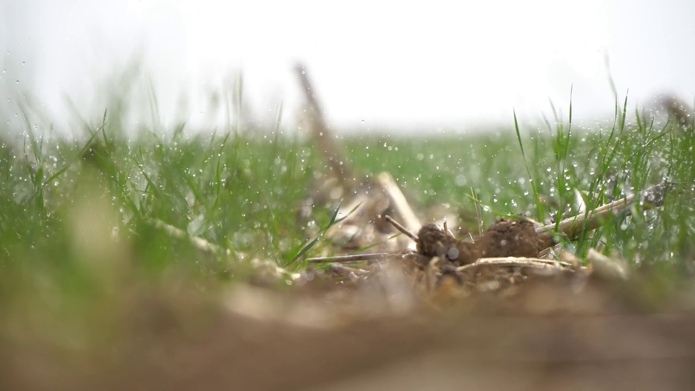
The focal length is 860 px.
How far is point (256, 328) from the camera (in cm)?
44.9
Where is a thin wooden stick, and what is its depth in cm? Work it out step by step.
Position in the image: (601, 215)
Edges: (540, 237), (672, 184)
Size in the image = √((672 - 540)² + (237 - 184)²) = 142 px
True size ≈ 11.7 cm
Depth = focal length × true size / size in the image = 860 × 11.7 / 142 = 70.9 cm
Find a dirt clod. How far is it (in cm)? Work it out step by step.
Position in the image: (510, 239)
Edges: (476, 240), (539, 239)
Size in the image = √((539 - 476)² + (240 - 239)²) = 63 px
True size ≈ 4.8 cm
Depth = focal length × true size / size in the image = 860 × 4.8 / 63 = 65.5 cm
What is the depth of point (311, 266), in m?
0.729
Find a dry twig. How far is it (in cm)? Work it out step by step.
Position in the image: (348, 258)
Edges: (307, 261), (391, 254)
Size in the image = √((391 - 307)² + (261 - 254)²) = 84 px
True size ≈ 7.1 cm
Depth = focal length × true size / size in the image = 860 × 7.1 / 84 = 72.7 cm
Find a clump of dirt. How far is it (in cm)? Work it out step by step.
Position in the image: (484, 245)
Edges: (417, 245), (541, 240)
Size in the image = √((541 - 417)² + (245 - 240)²) = 124 px
True size ≈ 9.5 cm
Depth = focal length × true size / size in the image = 860 × 9.5 / 124 = 65.9 cm
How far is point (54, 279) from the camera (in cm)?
47.9
